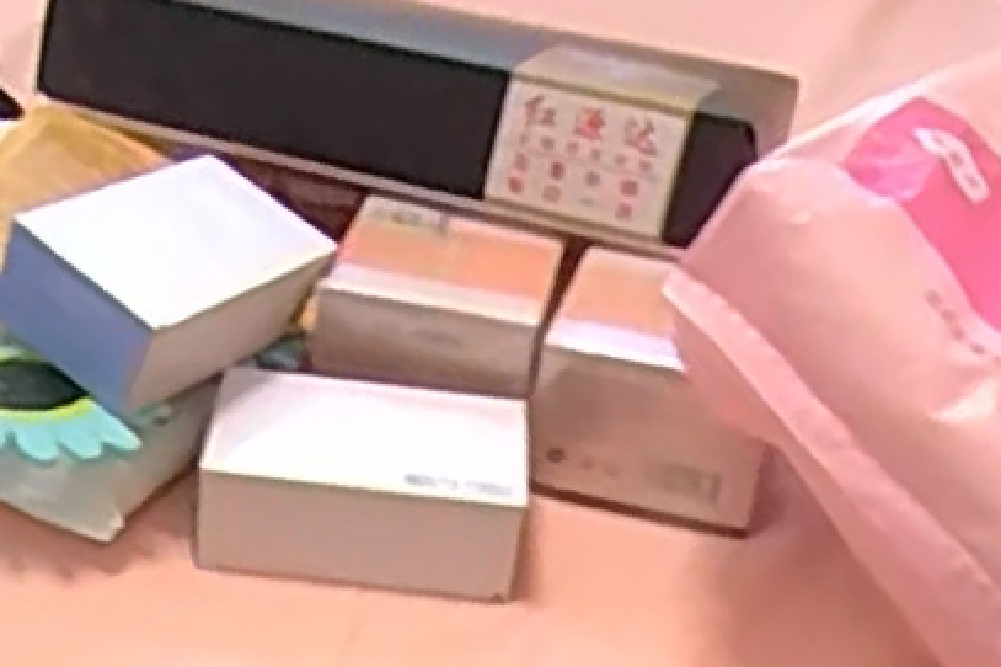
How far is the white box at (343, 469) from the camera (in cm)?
51.5
